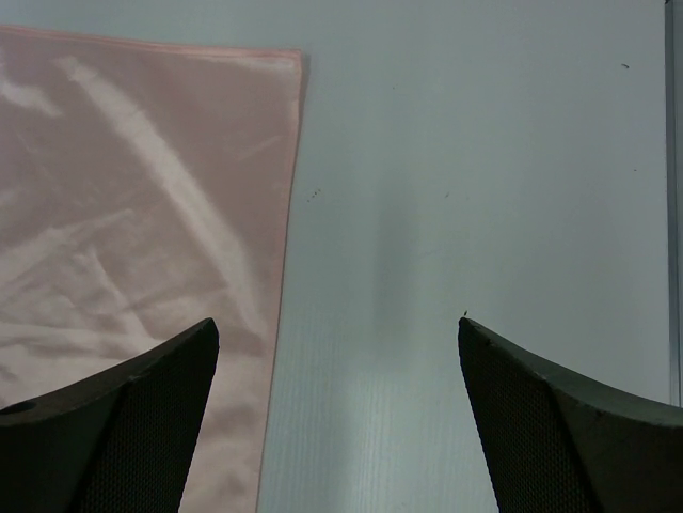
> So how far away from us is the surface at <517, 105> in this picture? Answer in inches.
13 in
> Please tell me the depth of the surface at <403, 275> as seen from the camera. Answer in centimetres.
32 cm
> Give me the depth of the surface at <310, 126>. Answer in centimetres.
33 cm
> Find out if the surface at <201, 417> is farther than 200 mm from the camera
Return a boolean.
False
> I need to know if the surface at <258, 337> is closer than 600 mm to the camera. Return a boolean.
True
